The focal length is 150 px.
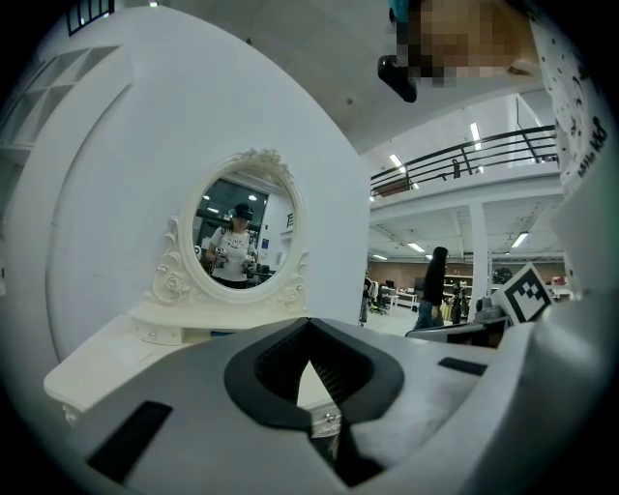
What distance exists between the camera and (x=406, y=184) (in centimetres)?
264.8

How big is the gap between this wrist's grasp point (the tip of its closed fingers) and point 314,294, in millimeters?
688

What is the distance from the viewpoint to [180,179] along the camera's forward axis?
445 millimetres

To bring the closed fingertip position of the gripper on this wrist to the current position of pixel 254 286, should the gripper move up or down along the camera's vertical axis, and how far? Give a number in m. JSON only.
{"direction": "down", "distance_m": 0.120}

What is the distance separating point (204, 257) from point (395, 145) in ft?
18.46

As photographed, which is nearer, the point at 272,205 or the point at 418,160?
the point at 272,205

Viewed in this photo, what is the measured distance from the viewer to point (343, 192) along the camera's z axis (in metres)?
0.96

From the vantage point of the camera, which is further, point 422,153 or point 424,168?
point 422,153

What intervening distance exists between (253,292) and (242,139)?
716 millimetres

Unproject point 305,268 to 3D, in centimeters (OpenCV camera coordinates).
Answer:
(-1.7, 10.4, 73.2)

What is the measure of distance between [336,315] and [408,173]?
11.531 ft

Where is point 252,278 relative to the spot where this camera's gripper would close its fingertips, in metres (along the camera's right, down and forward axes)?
(-0.254, 0.085, 0.508)

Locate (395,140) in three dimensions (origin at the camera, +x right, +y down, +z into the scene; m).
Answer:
(2.688, -3.337, 3.555)

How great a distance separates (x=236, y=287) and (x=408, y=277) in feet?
22.57

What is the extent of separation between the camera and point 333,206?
0.88 m

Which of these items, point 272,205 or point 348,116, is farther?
point 348,116

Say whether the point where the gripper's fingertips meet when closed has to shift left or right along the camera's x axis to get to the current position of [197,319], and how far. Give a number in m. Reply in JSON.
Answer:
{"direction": "left", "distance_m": 0.381}

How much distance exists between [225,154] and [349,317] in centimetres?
119.7

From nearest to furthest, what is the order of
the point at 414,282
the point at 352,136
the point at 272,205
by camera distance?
the point at 272,205, the point at 352,136, the point at 414,282

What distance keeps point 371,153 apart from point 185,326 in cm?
593.3

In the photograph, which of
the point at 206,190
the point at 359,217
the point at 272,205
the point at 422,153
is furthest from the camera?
the point at 422,153

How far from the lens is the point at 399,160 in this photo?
418.6cm

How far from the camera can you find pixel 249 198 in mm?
623

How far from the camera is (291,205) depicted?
737 mm

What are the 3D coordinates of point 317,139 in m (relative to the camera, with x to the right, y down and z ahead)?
(0.061, -0.720, 0.843)

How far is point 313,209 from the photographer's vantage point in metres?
0.79

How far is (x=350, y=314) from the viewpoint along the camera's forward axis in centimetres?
95.8
